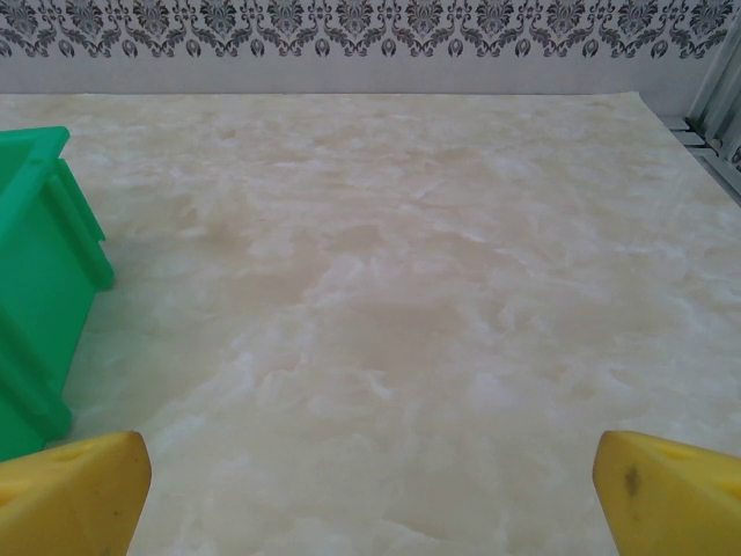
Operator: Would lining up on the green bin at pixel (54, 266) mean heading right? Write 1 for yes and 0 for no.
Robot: 0
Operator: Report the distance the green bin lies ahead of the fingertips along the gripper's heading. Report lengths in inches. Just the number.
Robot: 4.8
